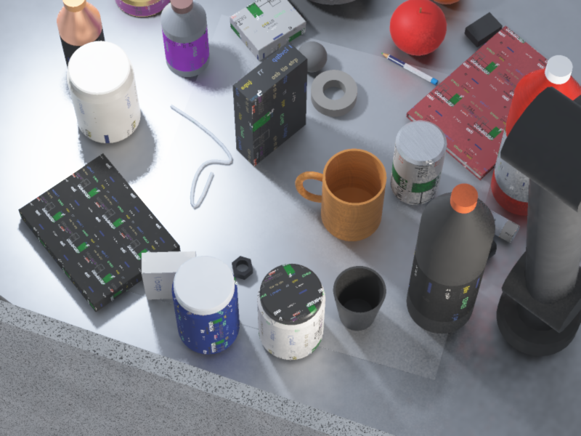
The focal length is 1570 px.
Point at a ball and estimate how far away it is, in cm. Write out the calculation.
Position in the image: (314, 55)
Endpoints: (308, 41), (320, 69)
Size in pixels = sqrt((320 - 308)**2 + (69 - 41)**2) = 30 px
Real size ~ 4.1 cm
Distance from the camera = focal length * real size / size in pixels = 1570 * 4.1 / 30 = 214.6 cm
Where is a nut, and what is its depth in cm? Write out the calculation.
Position in the image: (242, 261)
Endpoints: (239, 256), (245, 279)
Size in pixels = sqrt((245 - 239)**2 + (279 - 256)**2) = 24 px
Real size ~ 3.3 cm
Distance from the camera = focal length * real size / size in pixels = 1570 * 3.3 / 24 = 215.9 cm
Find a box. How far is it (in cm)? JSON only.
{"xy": [162, 272], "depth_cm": 197.6}
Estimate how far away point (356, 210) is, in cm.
200.5
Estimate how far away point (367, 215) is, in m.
2.03
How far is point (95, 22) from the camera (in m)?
2.08
